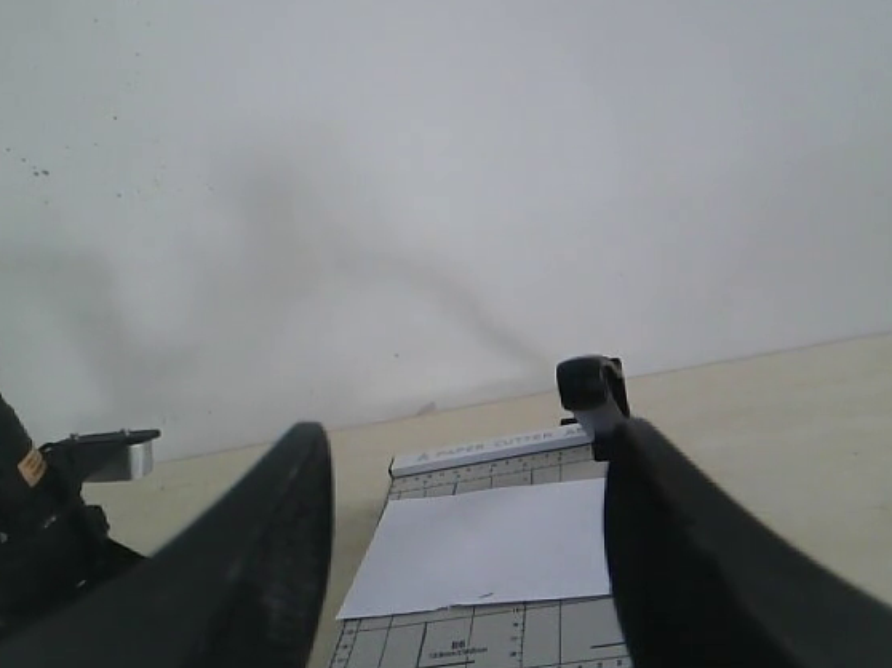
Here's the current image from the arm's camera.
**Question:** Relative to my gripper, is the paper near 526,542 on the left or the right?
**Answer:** Right, that's it.

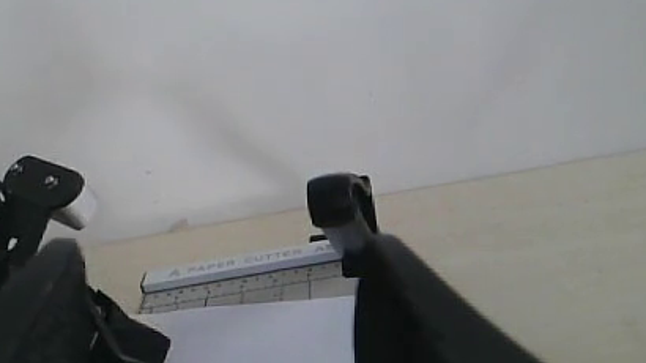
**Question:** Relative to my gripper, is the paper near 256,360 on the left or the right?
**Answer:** Right, that's it.

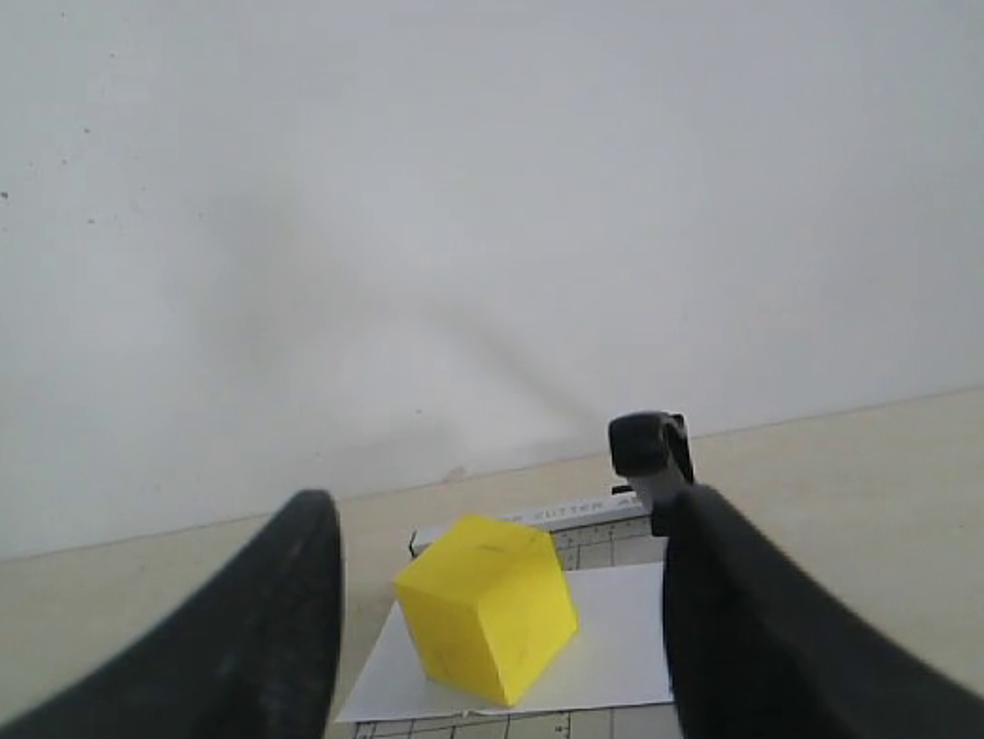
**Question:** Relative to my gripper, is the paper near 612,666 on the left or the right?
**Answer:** Right, that's it.

